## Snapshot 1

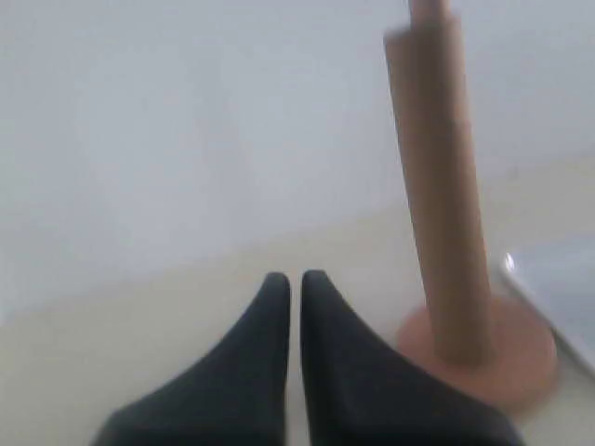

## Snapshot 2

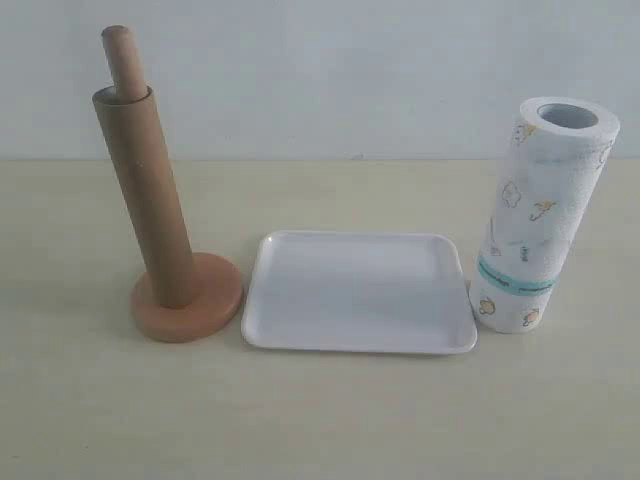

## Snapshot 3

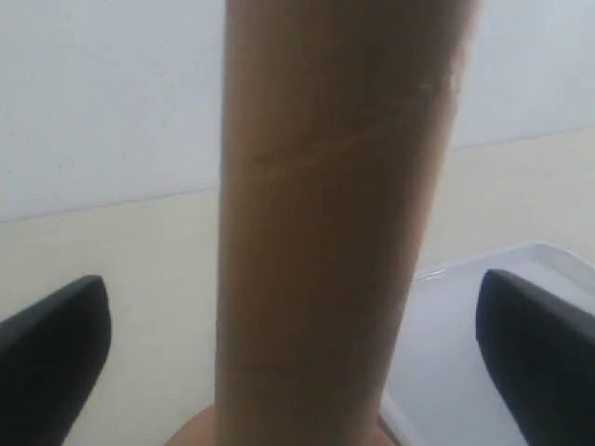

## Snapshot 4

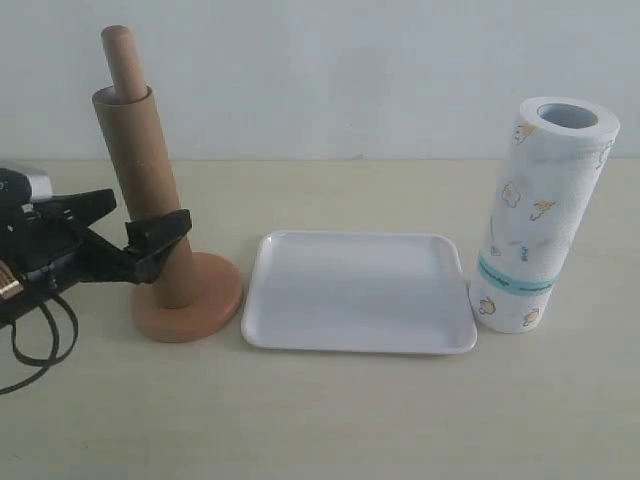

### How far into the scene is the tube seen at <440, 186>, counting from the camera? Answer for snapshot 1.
0.282 m

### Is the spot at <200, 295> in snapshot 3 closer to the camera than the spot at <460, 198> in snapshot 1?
no

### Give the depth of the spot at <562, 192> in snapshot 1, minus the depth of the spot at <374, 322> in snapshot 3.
0.533 m

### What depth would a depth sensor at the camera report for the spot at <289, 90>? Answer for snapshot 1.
0.598 m

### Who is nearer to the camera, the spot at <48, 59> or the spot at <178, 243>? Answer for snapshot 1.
the spot at <48, 59>

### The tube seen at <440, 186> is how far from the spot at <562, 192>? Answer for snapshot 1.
0.466 m

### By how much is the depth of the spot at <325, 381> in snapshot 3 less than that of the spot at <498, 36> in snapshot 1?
0.508 m

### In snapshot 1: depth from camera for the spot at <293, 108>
0.607 m

